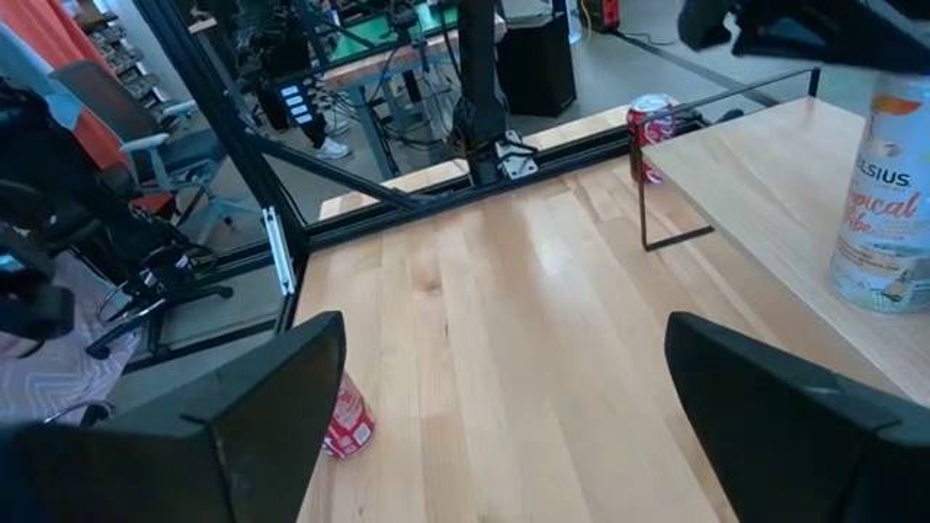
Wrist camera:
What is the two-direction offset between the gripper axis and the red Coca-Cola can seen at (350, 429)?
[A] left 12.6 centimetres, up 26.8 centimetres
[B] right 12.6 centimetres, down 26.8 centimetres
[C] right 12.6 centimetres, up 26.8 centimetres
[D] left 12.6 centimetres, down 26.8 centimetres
[D]
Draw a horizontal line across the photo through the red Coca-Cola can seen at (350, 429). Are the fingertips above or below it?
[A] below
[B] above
[B]
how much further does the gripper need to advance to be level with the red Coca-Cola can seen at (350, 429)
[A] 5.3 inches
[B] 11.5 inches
[B]
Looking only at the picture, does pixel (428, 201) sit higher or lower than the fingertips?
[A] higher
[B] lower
[A]
